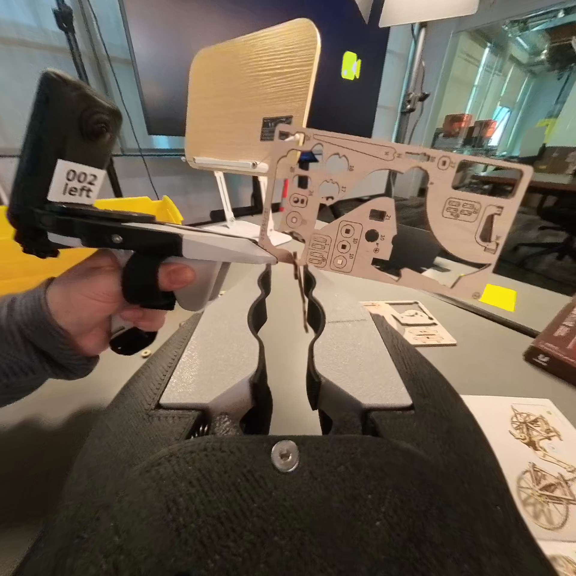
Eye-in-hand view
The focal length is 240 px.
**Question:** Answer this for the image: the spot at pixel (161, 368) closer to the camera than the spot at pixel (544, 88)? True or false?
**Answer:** True.

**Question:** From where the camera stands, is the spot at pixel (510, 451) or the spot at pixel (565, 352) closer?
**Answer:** spot at pixel (510, 451)

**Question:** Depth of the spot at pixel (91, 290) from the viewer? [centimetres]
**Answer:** 16

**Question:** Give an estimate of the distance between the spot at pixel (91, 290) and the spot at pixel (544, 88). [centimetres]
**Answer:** 706

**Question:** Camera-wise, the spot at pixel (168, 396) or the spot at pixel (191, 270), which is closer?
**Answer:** spot at pixel (168, 396)

